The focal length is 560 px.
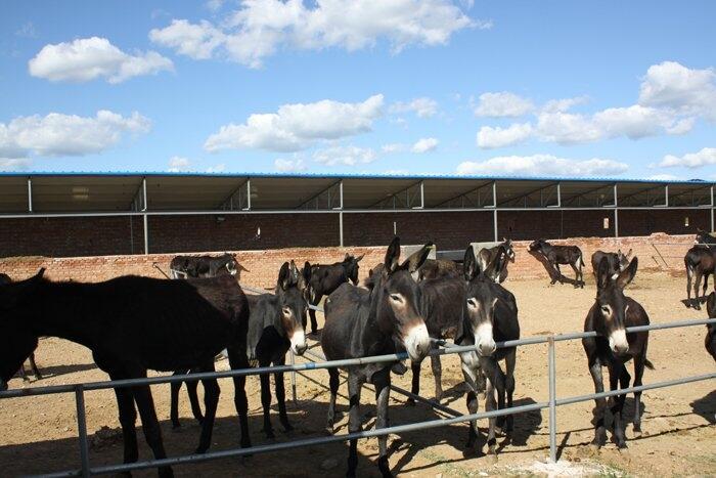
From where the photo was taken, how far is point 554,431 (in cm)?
518

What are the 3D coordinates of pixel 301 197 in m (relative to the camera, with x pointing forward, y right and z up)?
(27.52, -2.80, 2.07)

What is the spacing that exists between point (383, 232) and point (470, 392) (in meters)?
24.8

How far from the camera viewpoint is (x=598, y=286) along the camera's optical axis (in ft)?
18.2

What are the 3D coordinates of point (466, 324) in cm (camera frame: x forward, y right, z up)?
(569, 111, -87)

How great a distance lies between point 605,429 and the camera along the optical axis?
5.68 m

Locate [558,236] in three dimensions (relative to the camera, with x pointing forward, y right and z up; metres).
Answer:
(34.56, 12.44, 0.13)

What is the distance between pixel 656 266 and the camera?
83.9ft

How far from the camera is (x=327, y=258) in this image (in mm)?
21438

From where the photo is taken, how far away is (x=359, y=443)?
600 centimetres

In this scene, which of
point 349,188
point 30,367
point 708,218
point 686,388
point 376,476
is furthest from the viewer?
point 708,218

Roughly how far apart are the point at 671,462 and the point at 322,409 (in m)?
4.07

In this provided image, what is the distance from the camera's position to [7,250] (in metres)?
23.4

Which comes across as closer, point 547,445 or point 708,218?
point 547,445

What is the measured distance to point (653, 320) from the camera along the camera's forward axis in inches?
518

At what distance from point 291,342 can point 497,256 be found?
237 centimetres

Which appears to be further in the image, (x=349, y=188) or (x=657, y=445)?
(x=349, y=188)

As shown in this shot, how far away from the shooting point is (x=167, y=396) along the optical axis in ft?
26.3

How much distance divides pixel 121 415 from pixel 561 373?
6.66m

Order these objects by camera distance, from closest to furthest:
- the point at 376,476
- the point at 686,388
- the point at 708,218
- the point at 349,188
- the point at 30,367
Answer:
the point at 376,476 → the point at 686,388 → the point at 30,367 → the point at 349,188 → the point at 708,218

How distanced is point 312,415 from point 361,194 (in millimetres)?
21818

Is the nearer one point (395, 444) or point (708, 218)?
point (395, 444)

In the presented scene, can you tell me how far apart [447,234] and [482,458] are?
26708 millimetres
